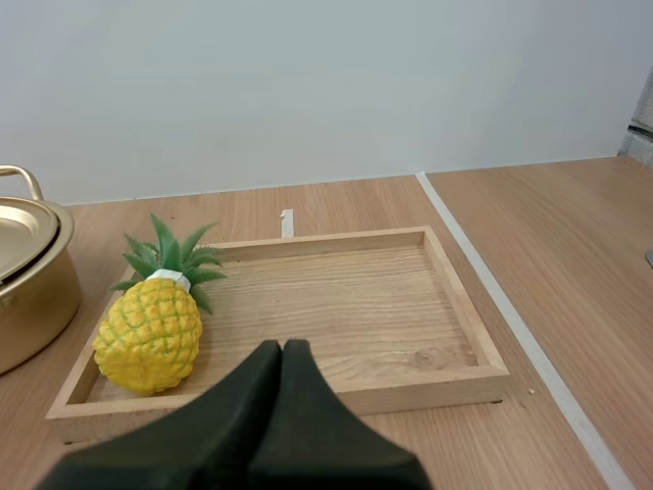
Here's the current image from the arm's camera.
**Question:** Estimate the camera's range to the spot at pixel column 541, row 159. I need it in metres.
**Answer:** ~0.493 m

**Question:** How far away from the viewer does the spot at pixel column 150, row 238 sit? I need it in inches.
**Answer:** ~16.0 in

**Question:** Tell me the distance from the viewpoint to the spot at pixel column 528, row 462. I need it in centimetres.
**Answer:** ~20.5 cm

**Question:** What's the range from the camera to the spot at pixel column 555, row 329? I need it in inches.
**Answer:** ~10.9 in

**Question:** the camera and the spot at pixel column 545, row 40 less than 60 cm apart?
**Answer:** yep

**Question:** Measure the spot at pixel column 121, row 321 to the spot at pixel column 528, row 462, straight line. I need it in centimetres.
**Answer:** ~23.0 cm

